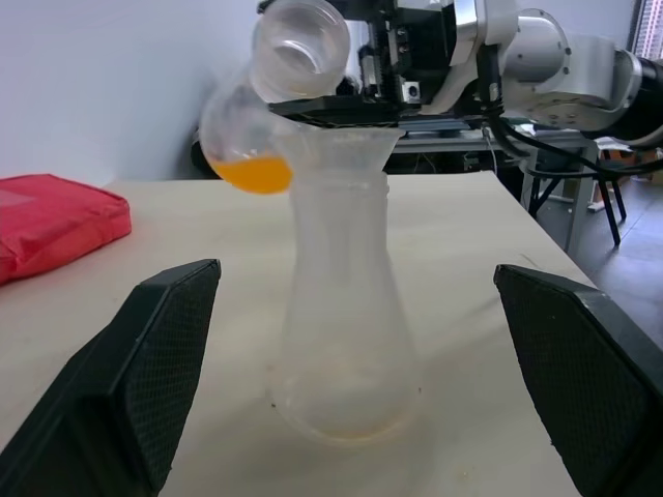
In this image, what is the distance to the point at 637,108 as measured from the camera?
282 millimetres

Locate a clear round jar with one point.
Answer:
[295, 53]

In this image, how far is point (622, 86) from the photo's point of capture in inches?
10.80

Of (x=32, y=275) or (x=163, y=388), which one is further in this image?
(x=32, y=275)

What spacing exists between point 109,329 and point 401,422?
202mm

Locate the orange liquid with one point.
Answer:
[257,172]

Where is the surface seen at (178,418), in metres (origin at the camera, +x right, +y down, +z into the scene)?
(-0.028, 0.031, 0.074)

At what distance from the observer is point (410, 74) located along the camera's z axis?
0.701 ft

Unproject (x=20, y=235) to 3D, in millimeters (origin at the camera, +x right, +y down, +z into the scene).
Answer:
(-332, -13, 432)

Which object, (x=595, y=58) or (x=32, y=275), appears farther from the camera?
(x=32, y=275)

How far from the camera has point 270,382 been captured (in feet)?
0.875

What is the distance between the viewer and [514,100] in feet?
0.901

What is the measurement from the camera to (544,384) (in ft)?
0.261

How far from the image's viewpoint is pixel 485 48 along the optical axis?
0.716ft

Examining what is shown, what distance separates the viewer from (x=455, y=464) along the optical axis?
0.670ft

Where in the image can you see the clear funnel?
[342, 155]

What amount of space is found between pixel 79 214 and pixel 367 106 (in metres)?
0.428

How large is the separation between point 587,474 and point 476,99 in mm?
219

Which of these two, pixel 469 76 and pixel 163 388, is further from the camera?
pixel 469 76

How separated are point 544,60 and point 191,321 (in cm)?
27.4
